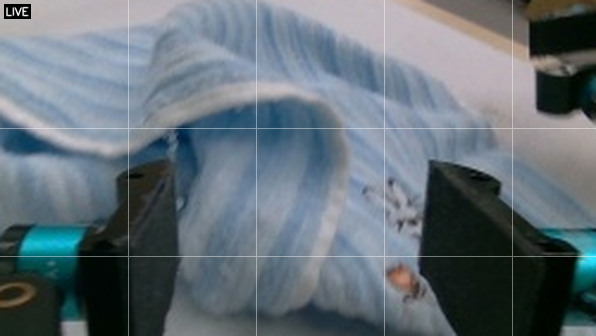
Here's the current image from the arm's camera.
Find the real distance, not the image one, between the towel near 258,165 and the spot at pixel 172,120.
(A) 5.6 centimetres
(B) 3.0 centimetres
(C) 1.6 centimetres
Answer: (B) 3.0 centimetres
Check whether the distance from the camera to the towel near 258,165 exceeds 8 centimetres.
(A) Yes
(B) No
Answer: (A) Yes
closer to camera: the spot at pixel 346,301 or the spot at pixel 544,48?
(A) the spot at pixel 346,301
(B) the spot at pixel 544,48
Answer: (A) the spot at pixel 346,301
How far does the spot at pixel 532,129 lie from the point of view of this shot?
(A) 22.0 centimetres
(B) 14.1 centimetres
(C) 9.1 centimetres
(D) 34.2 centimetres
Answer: (D) 34.2 centimetres
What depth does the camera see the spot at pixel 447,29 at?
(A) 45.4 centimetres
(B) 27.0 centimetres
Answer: (A) 45.4 centimetres
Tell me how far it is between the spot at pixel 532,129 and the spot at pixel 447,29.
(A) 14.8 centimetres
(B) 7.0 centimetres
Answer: (A) 14.8 centimetres
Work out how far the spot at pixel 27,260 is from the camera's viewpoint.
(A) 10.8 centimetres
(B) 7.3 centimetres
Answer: (B) 7.3 centimetres
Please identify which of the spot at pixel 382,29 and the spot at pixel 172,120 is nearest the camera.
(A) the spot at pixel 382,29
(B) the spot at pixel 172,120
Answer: (B) the spot at pixel 172,120
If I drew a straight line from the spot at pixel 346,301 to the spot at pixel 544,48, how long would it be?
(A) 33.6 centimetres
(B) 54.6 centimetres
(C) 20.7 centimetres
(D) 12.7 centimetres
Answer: (C) 20.7 centimetres
